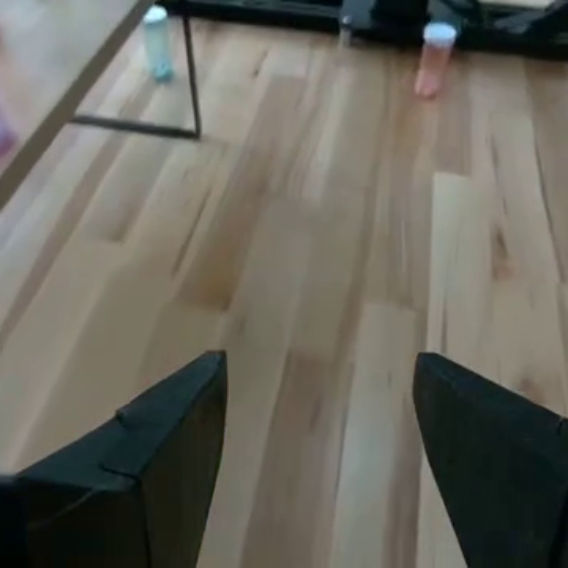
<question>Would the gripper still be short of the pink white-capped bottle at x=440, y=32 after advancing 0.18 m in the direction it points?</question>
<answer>Yep.</answer>
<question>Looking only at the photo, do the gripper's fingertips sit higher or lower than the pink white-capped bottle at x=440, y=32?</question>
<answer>The gripper's fingertips are lower in the photo.</answer>
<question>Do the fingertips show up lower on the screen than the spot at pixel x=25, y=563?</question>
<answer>Nope.</answer>
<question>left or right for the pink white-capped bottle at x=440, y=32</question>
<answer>Easy: right.</answer>
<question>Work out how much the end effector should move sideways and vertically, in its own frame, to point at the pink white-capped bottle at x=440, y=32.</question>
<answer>You'd move 0.127 m right and 0.115 m up.</answer>
